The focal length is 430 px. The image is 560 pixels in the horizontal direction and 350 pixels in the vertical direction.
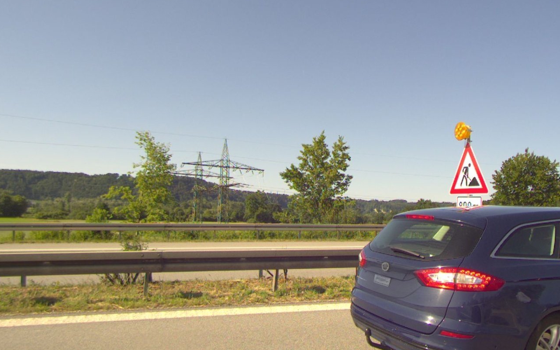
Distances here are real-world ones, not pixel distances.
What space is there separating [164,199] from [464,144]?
18.5 metres

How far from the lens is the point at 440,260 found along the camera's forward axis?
10.6ft

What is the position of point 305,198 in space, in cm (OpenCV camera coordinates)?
(165, 144, 2726)

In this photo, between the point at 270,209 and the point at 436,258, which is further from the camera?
the point at 270,209

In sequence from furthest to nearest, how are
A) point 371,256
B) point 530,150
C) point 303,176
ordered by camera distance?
point 530,150, point 303,176, point 371,256

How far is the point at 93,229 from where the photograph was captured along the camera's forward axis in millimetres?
20997

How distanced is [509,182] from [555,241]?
123ft

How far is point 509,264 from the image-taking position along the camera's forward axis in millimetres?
3268

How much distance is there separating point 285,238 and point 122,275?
500 inches

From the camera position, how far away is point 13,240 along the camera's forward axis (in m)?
17.4

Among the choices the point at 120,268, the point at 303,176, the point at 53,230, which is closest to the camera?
the point at 120,268

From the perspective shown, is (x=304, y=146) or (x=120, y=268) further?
(x=304, y=146)

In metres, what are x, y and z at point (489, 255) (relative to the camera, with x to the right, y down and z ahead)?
(1.65, 0.61, 3.30)

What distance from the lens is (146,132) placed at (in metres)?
24.2

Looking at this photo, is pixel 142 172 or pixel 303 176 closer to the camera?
pixel 142 172

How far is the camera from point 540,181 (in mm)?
34794

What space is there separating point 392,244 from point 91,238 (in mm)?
16950

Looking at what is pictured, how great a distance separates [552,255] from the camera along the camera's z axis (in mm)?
3510

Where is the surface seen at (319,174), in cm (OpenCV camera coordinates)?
(264, -3, 2888)

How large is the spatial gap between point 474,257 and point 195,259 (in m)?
4.16

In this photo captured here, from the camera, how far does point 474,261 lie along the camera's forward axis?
3.18 m

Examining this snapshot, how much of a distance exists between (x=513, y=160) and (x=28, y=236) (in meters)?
35.3

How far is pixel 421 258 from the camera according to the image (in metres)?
3.39
